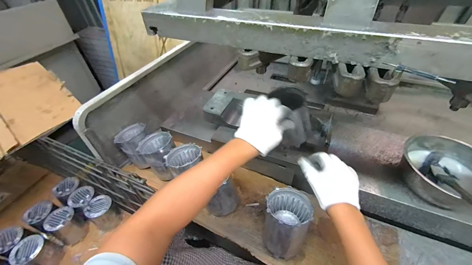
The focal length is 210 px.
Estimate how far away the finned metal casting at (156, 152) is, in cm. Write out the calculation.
Opposite edges: (161, 131), (161, 180)
Physical size ≈ 14.4 cm
Size in the image = 180 - 131 = 49 px
Distance from the camera = focal length × physical size / size in the image = 210 × 14.4 / 49 = 61.7 cm
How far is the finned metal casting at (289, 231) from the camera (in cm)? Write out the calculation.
Opposite edges: (287, 187), (287, 259)
Physical size ≈ 16.0 cm
Size in the image = 259 - 187 = 72 px
Distance from the camera = focal length × physical size / size in the image = 210 × 16.0 / 72 = 46.7 cm
